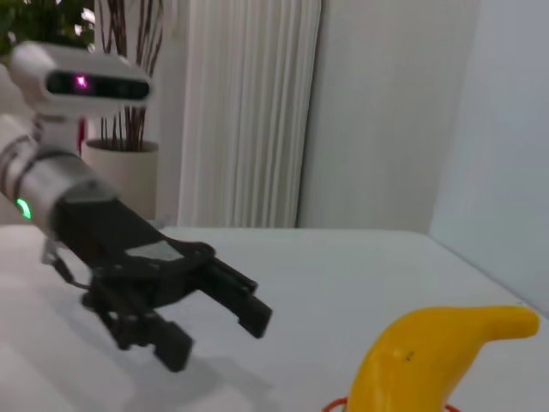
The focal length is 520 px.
Input: what is distance between the potted plant seen at (x=129, y=129) and point (x=179, y=183)
(in mm)
Output: 485mm
Input: what is distance between point (x=48, y=343) and point (x=214, y=383)
(in mm)
Output: 134mm
Input: what is distance between point (x=178, y=338) and point (x=274, y=220)
(in mm)
Output: 1583mm
Input: what is distance between point (x=77, y=378) and point (x=237, y=110)
(in mm)
Output: 1381mm
Input: At what distance from the camera does the potted plant seen at (x=129, y=129) appear? (in mm)
Output: 2049mm
Input: Where along the depth axis is point (x=77, y=378), counting from the camera? (in mm)
Output: 362mm
Input: What's the distance from my viewpoint to point (x=179, y=183)? (in mm)
Output: 1710mm
Input: Tell me which of point (x=178, y=338) and point (x=274, y=220) is more distant from the lens.
Output: point (x=274, y=220)
